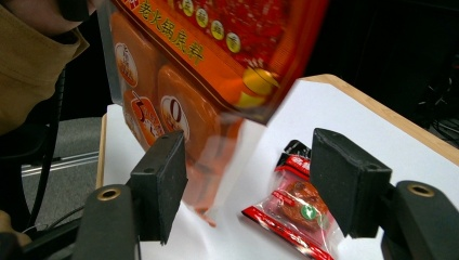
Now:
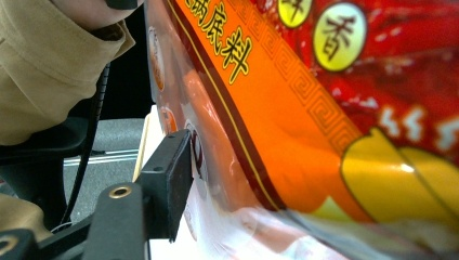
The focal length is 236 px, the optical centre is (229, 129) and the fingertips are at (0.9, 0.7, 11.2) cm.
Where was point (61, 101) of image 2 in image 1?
[22, 102]
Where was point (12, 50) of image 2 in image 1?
out of view
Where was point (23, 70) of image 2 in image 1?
out of view
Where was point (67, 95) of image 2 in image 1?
[29, 96]
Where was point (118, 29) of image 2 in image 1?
[73, 35]
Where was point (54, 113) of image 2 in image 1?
[15, 115]
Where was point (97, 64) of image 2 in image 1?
[58, 65]
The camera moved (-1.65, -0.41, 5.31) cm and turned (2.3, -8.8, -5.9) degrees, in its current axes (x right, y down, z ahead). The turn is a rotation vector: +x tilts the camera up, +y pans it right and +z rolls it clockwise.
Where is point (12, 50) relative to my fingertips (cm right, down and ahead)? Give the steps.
Match in image 1: out of view, so can't triangulate
Depth ≈ 21.1 cm
Right of the camera ≈ -19.5 cm
Down from the camera ≈ -7.2 cm
From the fingertips = (right, down, depth) − fingertips = (-19.5, -7.2, 21.1) − (0.9, 0.7, 11.2) = (-20.4, -7.9, 9.9) cm
Is that point where the fingertips would close? no
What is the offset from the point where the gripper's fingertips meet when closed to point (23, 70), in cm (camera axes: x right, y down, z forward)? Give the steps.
Match in image 1: out of view, so can't triangulate
Depth ≈ 21.7 cm
Right of the camera ≈ -19.1 cm
Down from the camera ≈ -5.5 cm
From the fingertips = (right, down, depth) − fingertips = (-19.1, -5.5, 21.7) − (0.9, 0.7, 11.2) = (-20.0, -6.2, 10.5) cm
Is that point where the fingertips would close? no
